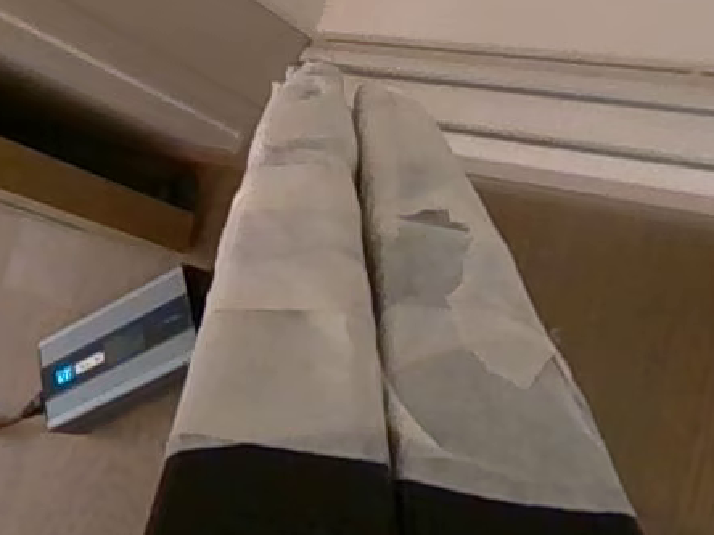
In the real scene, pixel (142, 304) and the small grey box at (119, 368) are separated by 3 inches, point to point.
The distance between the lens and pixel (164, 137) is 40 inches.
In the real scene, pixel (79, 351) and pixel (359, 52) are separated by 17 inches, point to point.
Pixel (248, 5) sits 36 inches from the camera.
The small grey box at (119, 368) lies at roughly 42 inches from the camera.
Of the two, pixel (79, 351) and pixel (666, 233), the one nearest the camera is pixel (666, 233).
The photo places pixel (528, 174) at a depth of 34 inches.
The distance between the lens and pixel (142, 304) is 42 inches.
